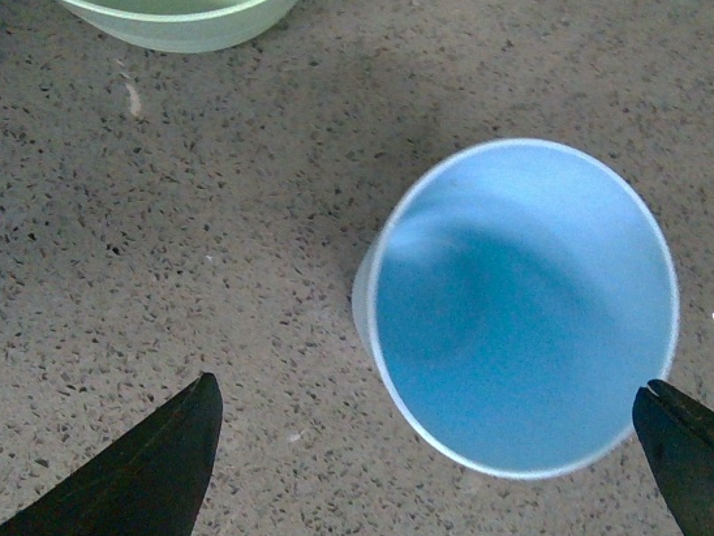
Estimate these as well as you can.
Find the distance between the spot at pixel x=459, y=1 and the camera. about 212 mm
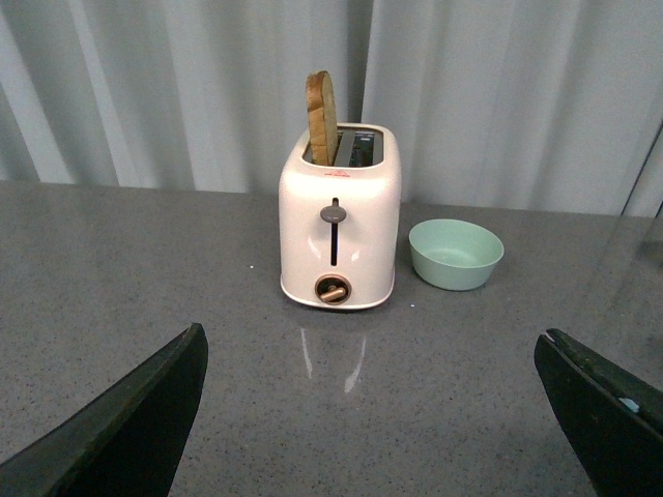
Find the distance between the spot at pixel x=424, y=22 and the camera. about 583 mm
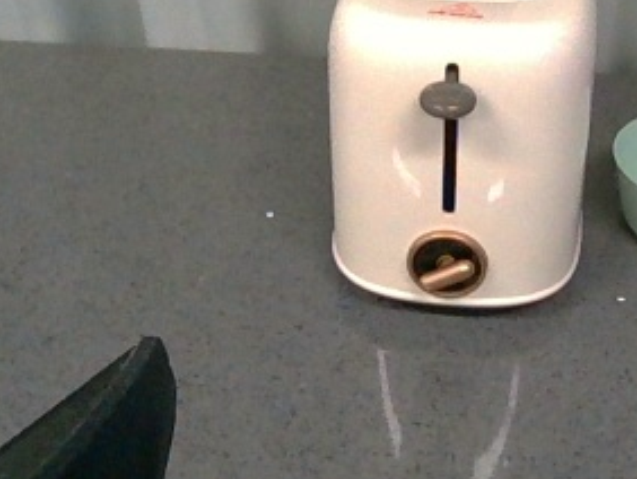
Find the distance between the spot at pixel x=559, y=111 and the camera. about 393 mm
